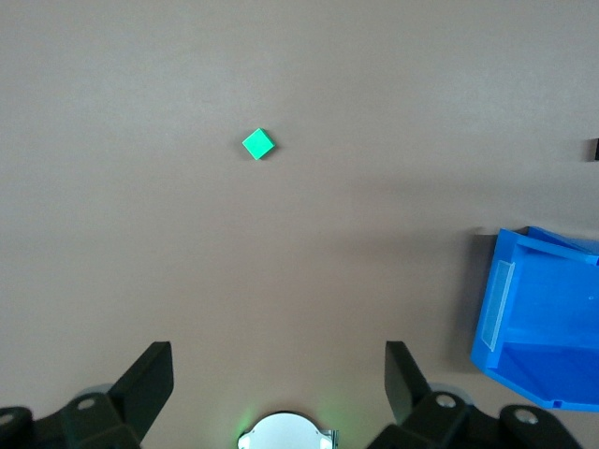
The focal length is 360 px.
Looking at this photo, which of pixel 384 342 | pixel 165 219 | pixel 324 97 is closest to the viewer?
pixel 324 97

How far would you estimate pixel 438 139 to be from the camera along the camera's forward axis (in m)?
0.58

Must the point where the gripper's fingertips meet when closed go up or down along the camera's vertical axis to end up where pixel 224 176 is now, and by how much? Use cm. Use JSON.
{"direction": "up", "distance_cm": 14.8}

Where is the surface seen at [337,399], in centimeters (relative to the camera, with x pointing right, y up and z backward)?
(6.7, -32.9, -69.3)

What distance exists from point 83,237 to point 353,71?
1.745 feet

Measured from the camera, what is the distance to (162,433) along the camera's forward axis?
28.40 inches

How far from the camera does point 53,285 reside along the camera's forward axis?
0.65 metres

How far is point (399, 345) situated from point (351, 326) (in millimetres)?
531

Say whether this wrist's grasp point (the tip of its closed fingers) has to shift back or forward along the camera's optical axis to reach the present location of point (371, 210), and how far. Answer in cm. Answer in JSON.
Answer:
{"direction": "forward", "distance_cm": 44.1}

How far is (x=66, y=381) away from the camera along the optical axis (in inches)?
27.46

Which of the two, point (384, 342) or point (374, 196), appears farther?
point (384, 342)

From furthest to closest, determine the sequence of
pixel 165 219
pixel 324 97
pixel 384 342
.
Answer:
pixel 384 342 > pixel 165 219 > pixel 324 97

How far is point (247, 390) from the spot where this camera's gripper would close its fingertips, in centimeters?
59.1

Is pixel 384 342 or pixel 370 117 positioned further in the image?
pixel 384 342

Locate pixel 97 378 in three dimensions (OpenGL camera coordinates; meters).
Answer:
(-0.395, -0.290, -0.695)

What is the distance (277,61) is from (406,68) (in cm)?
19.8

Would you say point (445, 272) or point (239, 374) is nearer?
point (445, 272)

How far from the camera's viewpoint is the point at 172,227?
2.038 feet

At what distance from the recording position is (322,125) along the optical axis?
57.6 centimetres

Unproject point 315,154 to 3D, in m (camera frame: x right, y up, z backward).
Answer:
(0.022, 0.119, -0.587)

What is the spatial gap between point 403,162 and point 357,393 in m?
0.44

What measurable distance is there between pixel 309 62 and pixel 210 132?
190mm

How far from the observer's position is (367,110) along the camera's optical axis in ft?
1.87

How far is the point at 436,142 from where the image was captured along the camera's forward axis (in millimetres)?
577

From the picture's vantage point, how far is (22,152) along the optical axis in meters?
0.60

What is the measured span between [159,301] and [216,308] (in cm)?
10.4

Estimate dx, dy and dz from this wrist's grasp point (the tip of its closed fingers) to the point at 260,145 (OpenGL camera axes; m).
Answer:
(-0.054, 0.190, -0.395)
